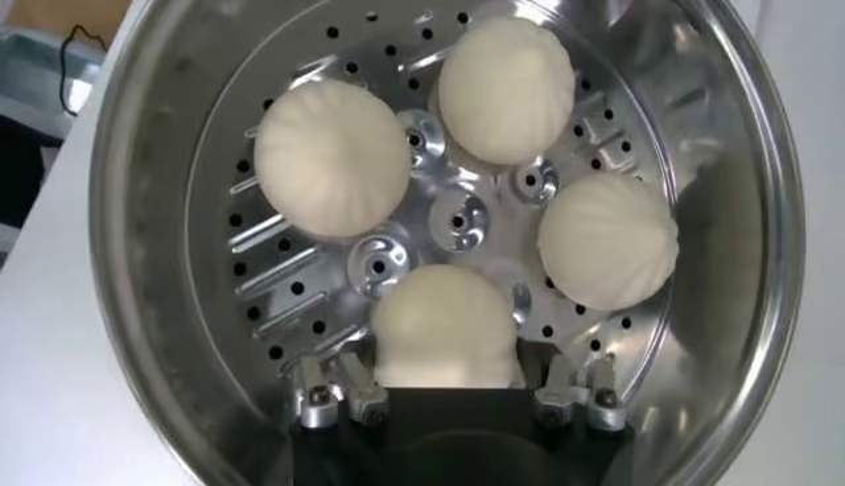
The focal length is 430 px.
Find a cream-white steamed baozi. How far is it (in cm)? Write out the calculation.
Position in the image: (333, 152)
Edge pixels: (332, 81), (332, 237)
Size in pixels = 237 − 81 = 156 px
Real size ≈ 7.3 cm
Depth = focal length × real size ÷ size in pixels = 430 × 7.3 ÷ 156 = 20.1 cm
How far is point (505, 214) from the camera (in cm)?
25.2
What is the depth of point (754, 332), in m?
0.20
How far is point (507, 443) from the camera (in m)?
0.13
